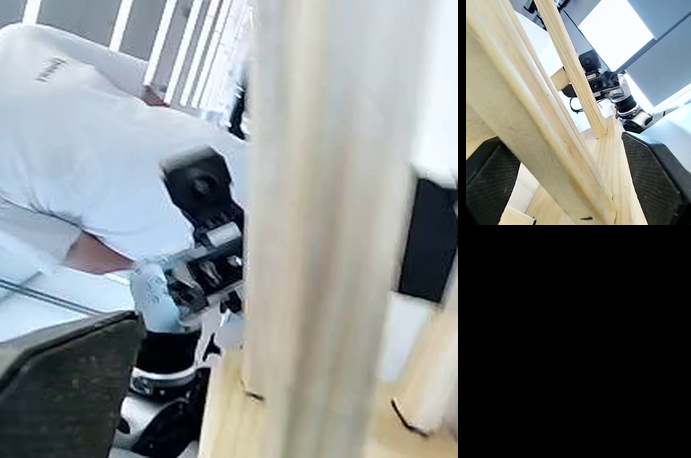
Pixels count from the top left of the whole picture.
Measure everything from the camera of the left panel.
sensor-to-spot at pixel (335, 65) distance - 9.1cm
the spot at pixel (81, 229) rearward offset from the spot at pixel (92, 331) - 89.1cm
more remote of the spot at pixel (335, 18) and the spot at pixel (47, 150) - the spot at pixel (47, 150)
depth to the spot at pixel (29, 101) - 96.6cm
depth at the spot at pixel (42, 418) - 6.9cm
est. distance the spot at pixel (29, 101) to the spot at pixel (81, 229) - 22.8cm
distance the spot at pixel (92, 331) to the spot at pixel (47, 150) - 92.7cm
